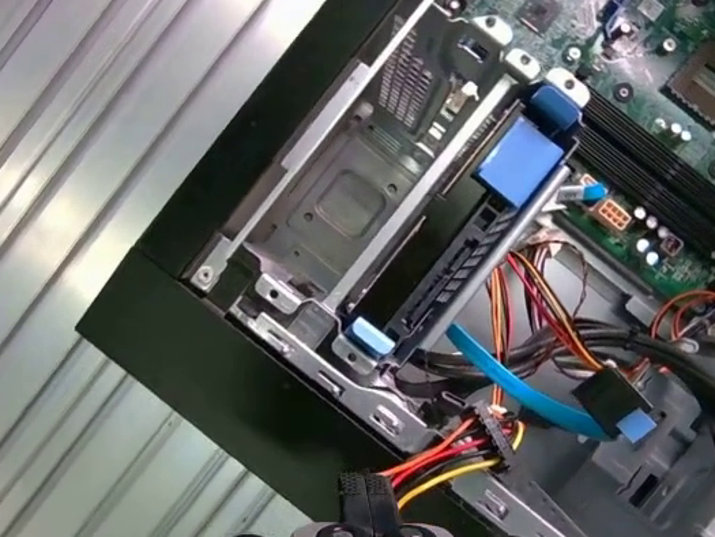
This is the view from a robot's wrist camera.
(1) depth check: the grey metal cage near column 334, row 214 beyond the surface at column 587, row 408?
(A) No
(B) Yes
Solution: B
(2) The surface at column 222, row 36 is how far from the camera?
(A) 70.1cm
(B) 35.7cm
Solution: B
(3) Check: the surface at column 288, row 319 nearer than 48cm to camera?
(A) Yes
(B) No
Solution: A
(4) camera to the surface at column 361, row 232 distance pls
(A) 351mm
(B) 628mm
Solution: A
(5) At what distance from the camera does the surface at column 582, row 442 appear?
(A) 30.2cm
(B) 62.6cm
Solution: A
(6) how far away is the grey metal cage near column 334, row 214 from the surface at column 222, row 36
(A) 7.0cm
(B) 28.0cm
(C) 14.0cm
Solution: C
